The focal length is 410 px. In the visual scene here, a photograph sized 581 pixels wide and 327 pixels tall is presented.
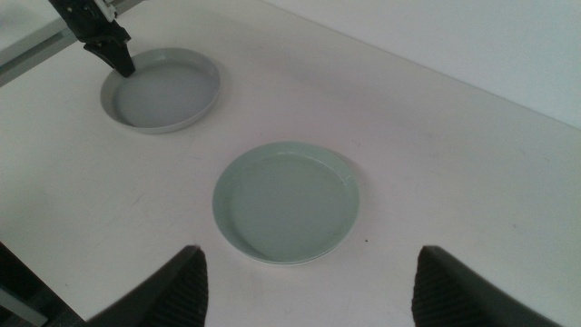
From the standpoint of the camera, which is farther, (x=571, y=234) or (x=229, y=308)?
(x=571, y=234)

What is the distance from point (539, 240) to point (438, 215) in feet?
0.381

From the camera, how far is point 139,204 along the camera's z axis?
0.537 m

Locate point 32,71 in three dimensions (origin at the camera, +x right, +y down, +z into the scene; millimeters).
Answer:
(-440, -164, 718)

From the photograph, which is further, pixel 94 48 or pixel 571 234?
pixel 94 48

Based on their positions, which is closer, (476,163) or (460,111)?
(476,163)

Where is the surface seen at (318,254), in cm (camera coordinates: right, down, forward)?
(3.8, 10.1, 46.4)

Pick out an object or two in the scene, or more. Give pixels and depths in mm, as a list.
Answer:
- green bowl [286, 204]: 523 mm
- grey-blue bowl [163, 91]: 667 mm

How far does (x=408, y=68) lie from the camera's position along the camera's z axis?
2.225 ft

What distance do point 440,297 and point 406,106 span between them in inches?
22.03

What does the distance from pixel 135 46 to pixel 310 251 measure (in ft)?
1.663

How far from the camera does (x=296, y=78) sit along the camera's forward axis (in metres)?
0.674

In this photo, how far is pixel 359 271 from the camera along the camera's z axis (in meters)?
0.470

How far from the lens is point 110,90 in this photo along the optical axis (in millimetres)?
653

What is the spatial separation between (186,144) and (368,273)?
31.1 centimetres

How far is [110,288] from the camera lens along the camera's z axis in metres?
0.468

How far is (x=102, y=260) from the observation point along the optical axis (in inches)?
19.29

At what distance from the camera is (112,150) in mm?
598
